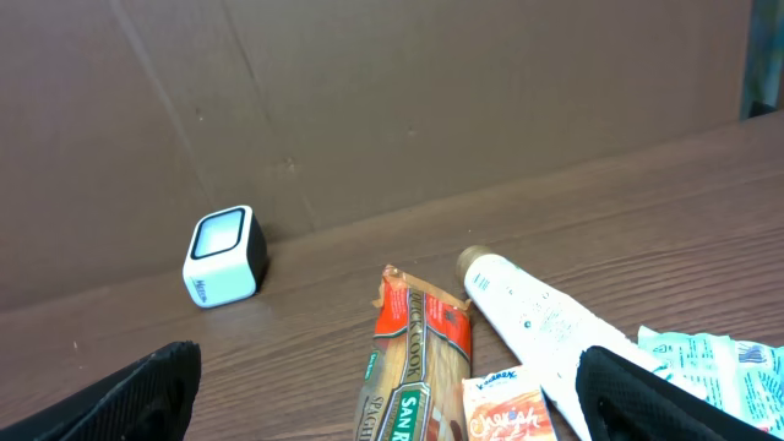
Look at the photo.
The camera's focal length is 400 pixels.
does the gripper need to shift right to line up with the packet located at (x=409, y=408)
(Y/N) Y
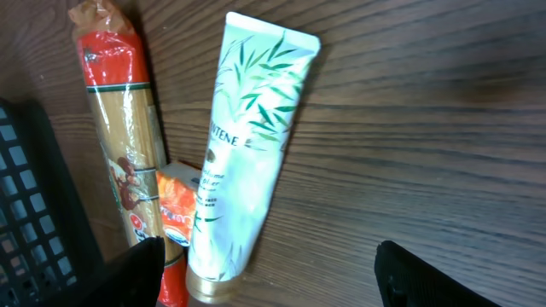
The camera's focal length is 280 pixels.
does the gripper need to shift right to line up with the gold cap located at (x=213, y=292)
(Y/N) N
